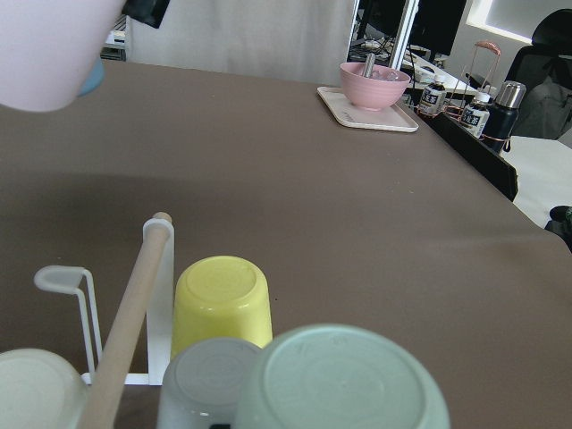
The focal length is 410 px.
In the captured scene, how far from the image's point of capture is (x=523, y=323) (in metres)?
0.507

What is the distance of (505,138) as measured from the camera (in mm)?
1086

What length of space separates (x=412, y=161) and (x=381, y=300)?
18.71 inches

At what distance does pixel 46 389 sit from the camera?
0.598 feet

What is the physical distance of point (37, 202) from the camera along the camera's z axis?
1.879 feet

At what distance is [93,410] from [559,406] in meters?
0.441

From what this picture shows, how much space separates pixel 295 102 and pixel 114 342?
101.3cm

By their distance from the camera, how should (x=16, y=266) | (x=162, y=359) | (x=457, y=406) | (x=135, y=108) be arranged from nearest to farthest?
1. (x=162, y=359)
2. (x=457, y=406)
3. (x=16, y=266)
4. (x=135, y=108)

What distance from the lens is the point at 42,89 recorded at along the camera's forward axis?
0.195m

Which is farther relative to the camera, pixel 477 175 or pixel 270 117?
pixel 270 117

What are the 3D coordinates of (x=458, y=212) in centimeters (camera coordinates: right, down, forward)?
(30.0, -0.2, 72.6)

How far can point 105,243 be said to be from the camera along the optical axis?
0.521 meters

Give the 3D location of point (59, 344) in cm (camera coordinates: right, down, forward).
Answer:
(-21.4, 12.4, 38.8)

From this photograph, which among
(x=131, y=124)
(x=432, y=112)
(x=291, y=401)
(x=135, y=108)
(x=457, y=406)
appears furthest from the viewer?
(x=432, y=112)

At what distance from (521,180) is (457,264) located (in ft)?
2.305

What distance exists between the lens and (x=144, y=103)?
3.161ft

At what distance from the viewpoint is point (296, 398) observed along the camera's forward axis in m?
0.108

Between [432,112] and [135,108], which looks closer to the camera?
[135,108]

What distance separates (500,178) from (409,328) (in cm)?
50.8

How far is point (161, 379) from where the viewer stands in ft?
1.190

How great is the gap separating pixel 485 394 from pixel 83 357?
389mm

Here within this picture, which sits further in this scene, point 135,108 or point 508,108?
point 508,108

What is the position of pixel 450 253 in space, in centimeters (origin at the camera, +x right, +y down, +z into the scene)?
(24.3, 6.0, 61.3)
